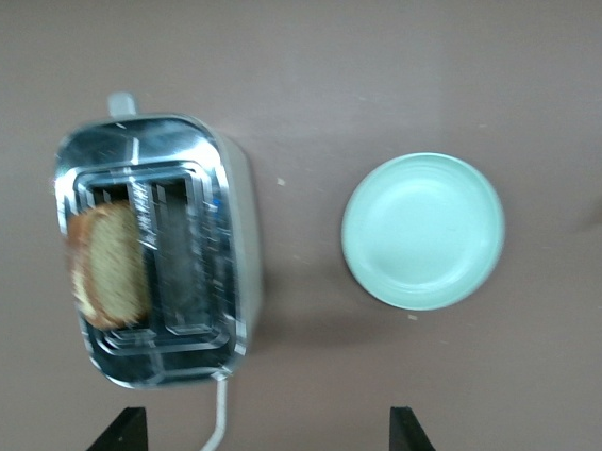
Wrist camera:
How far laterally do the gripper fingers have to travel to be aligned with the toaster @ x=231, y=213 (millimeters)? Return JSON. Use signs: + is right. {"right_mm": -47}
Would the gripper still be short of the toaster @ x=231, y=213 after advancing 90 millimeters in the direction it points? Return JSON. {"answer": true}
